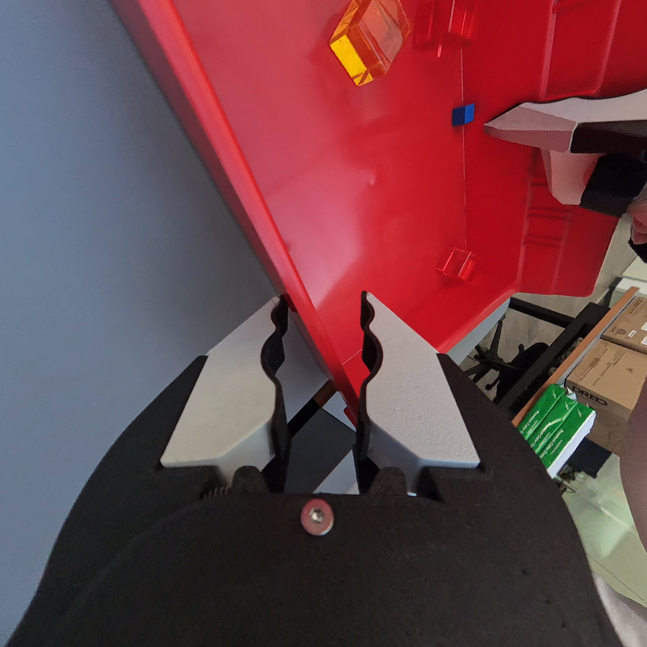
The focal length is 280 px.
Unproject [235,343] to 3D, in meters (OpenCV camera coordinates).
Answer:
(-0.031, 0.007, 0.100)

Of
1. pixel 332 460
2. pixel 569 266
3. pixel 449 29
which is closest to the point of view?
pixel 449 29

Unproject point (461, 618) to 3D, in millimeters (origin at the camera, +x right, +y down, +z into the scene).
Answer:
(19, 42, 39)

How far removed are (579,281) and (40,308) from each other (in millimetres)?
341

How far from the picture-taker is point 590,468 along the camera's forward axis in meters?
1.698

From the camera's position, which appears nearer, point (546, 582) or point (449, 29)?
point (546, 582)

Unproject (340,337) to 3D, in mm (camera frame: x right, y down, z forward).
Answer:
(13, 12, 227)

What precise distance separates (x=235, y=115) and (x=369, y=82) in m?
0.085

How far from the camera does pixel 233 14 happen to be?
120mm

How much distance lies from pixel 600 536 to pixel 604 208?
4422 mm

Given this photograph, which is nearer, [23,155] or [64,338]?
[23,155]

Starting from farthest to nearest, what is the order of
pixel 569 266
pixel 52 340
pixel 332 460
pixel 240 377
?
pixel 332 460, pixel 569 266, pixel 52 340, pixel 240 377

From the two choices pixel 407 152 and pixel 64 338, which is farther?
pixel 407 152

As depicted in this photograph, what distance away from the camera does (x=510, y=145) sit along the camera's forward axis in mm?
197

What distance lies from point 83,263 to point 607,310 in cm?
211.1

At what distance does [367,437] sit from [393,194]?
7.21 inches

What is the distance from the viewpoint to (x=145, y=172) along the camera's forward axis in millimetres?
127

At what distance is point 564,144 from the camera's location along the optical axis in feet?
0.505

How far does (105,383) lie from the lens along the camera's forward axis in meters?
0.155

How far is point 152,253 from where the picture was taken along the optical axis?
5.58 inches

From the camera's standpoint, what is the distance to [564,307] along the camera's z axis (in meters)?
3.009

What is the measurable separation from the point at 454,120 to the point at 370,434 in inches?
9.30

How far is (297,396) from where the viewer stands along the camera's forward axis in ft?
0.789
